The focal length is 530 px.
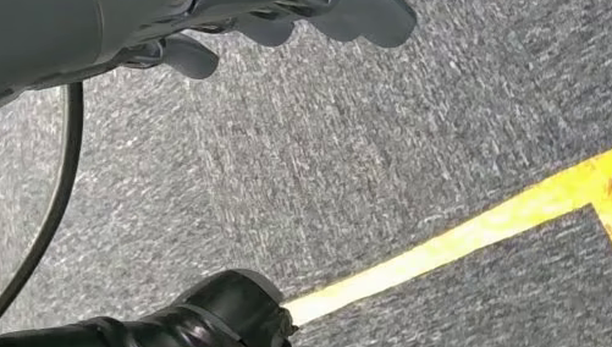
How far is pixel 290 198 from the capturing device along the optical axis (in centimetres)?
21.1

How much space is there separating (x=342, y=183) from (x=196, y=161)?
76mm

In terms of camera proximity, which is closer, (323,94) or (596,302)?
(596,302)

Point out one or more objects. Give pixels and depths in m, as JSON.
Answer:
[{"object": "carpet floor", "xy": [492, 89], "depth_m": 0.183}]

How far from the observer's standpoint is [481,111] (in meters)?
0.183

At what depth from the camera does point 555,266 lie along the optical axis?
6.30 inches

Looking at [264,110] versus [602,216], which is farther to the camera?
[264,110]

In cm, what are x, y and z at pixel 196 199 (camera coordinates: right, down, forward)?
(-5.0, 1.2, 23.5)

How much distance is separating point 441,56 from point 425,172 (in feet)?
0.142

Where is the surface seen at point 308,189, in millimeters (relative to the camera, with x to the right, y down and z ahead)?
(1, 7, 208)

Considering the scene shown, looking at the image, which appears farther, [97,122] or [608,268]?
[97,122]

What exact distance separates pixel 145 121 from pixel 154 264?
0.073 meters

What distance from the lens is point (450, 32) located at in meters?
0.196

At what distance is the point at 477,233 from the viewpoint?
0.173m

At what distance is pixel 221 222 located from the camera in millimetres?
225

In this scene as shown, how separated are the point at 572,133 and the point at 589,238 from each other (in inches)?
1.30

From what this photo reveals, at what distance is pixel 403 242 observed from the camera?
184mm

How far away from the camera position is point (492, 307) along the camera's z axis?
0.542 feet
